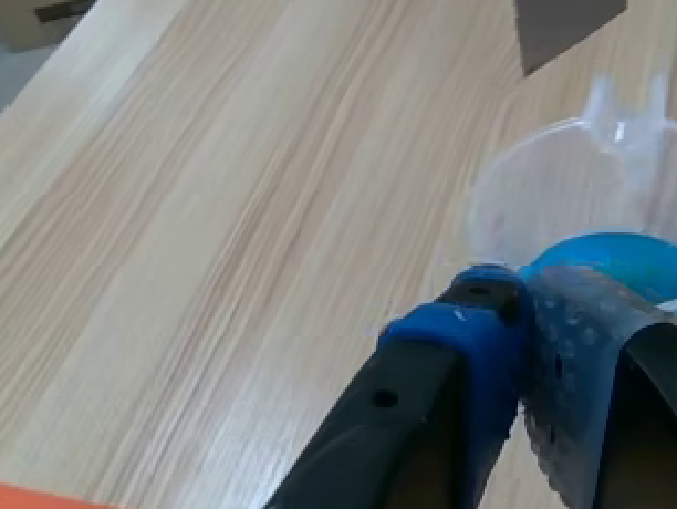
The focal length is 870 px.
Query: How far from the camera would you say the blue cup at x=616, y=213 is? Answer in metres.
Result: Approx. 0.323 metres
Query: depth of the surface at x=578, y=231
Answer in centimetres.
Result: Approx. 32.9 centimetres
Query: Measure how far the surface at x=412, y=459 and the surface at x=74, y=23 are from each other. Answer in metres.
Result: Approx. 2.252 metres
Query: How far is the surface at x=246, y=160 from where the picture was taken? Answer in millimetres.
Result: Approx. 481 millimetres
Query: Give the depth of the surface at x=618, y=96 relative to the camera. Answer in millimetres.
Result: Approx. 444 millimetres
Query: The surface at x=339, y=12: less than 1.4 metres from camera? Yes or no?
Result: Yes
